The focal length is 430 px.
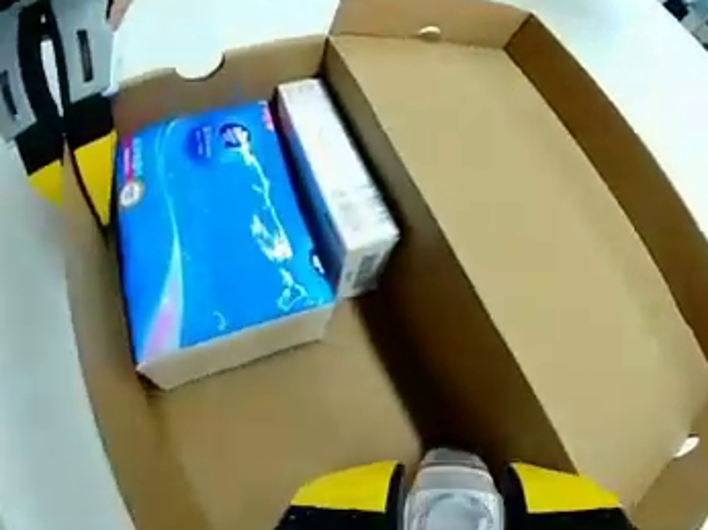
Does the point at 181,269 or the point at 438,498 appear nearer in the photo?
the point at 438,498

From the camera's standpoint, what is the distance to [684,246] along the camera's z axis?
0.207 metres

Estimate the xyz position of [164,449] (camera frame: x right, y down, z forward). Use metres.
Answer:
(-0.098, 0.089, 0.186)

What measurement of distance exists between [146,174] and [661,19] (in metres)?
1.021

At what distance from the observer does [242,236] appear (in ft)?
0.656

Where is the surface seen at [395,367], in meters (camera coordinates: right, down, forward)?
(0.023, 0.058, 0.237)

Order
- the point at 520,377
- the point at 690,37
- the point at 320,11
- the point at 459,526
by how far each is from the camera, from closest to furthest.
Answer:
the point at 459,526, the point at 520,377, the point at 320,11, the point at 690,37

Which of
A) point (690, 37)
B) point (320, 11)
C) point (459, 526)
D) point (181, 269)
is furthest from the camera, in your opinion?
point (690, 37)

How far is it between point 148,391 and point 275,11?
1.198 feet

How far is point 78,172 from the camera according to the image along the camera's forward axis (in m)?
0.185

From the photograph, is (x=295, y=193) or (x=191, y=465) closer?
(x=191, y=465)

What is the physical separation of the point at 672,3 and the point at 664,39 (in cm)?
321.1

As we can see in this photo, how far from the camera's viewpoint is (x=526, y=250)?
0.187 metres

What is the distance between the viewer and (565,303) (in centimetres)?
17.9

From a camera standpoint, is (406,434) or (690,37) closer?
(406,434)

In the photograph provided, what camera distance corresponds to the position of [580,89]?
24.8 cm

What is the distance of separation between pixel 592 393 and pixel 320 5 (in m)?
0.431

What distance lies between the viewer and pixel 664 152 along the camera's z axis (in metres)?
0.392

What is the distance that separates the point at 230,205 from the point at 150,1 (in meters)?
0.347

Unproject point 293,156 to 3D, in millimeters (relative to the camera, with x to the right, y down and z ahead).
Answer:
(-35, -59, 232)

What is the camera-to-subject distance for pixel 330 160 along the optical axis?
8.53 inches

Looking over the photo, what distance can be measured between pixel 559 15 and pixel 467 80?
417 mm

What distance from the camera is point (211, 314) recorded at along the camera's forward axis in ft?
0.592
